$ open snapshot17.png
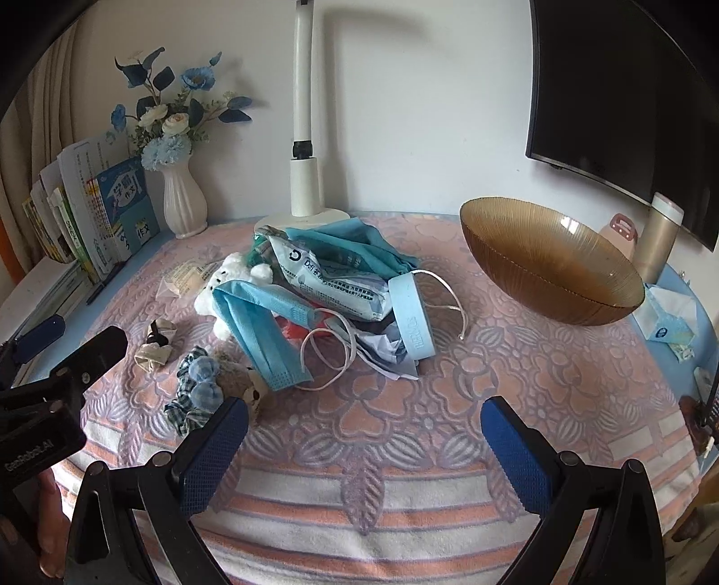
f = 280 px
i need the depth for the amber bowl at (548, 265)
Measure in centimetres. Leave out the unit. 35.1
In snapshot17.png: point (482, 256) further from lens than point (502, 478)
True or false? true
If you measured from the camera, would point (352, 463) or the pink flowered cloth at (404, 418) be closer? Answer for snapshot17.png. point (352, 463)
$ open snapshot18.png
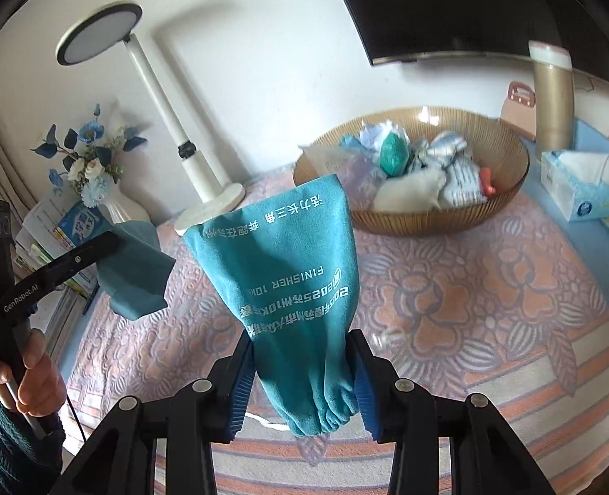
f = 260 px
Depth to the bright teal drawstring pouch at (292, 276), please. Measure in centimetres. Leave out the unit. 10.1
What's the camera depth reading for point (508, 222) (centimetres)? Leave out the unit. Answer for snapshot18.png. 20.3
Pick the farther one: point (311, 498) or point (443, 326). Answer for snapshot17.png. point (443, 326)
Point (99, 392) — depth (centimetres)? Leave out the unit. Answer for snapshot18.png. 23.4
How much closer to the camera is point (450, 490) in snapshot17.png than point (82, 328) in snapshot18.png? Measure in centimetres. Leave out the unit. 26.1
